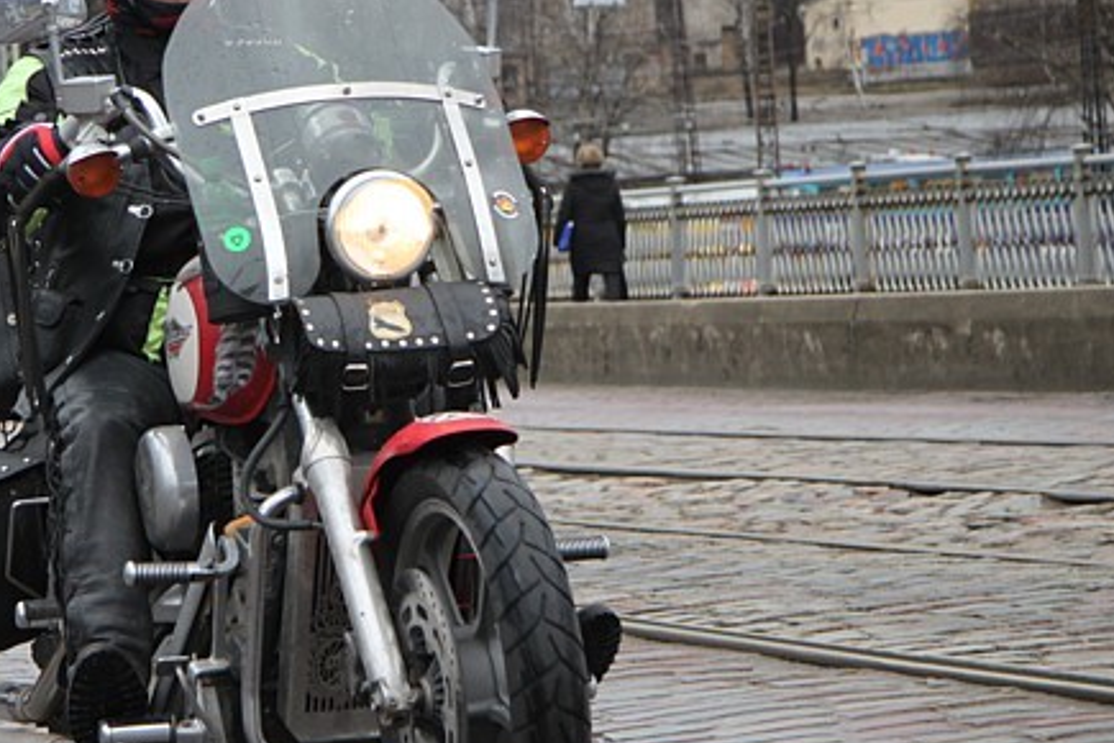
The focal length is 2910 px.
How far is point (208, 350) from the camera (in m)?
5.05
